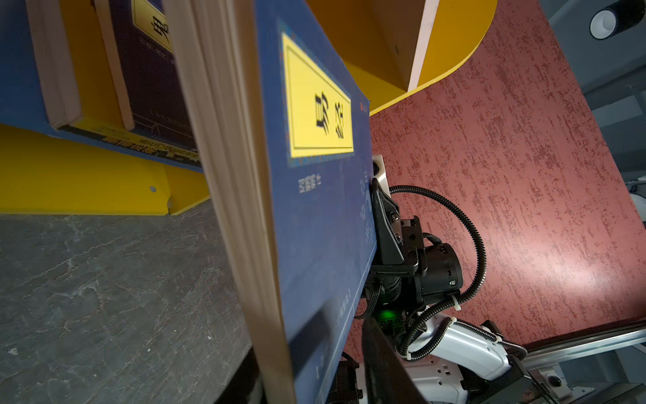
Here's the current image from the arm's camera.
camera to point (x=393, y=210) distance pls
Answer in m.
about 0.234 meters

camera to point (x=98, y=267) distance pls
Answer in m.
about 0.259 meters

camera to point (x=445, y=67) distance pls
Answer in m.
about 0.276 meters

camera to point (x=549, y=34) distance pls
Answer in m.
about 0.629 meters

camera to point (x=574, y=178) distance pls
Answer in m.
about 0.628 meters

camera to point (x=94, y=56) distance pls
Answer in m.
about 0.151 meters

